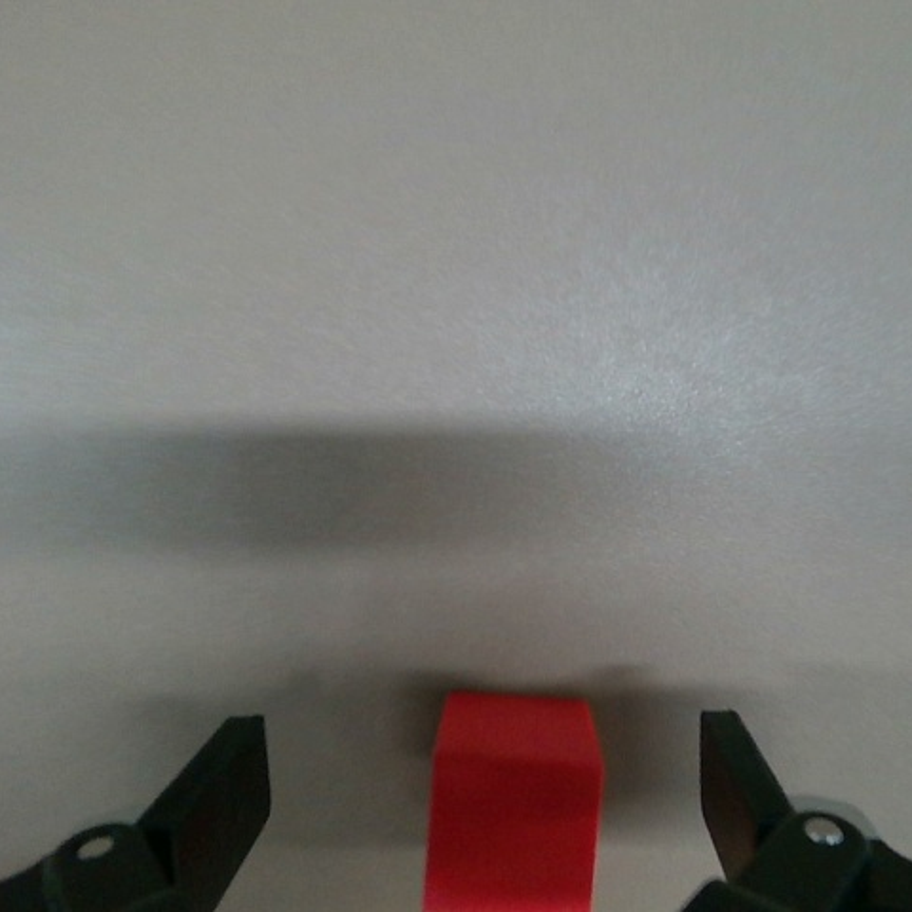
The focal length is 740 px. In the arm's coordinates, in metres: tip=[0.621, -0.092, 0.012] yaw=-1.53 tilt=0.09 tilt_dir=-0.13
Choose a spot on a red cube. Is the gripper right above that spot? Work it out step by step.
Red cube: pixel (513, 797)
Spot straight below the gripper: (484, 726)
Gap right in the image ≈ 0.007 m
Gap up in the image ≈ -0.006 m
Image right, in the arm's axes = (cos(yaw), sin(yaw)) = (cos(-1.53), sin(-1.53)) = (0.041, -0.999)
Image up, in the arm's axes = (-sin(yaw), cos(yaw)) = (0.999, 0.041)
Move = gap right × image right + gap up × image up = 0.007 × (0.041, -0.999) + (-0.006) × (0.999, 0.041) = (-0.006, -0.007) m
New position = tip + move = (0.621, -0.092) + (-0.006, -0.007) = (0.615, -0.099) m
Length of the move = √((-0.006)² + (-0.007)²) = 0.009 m
Lined up (within 0.02 m)? 0.009 < 0.02, so yes
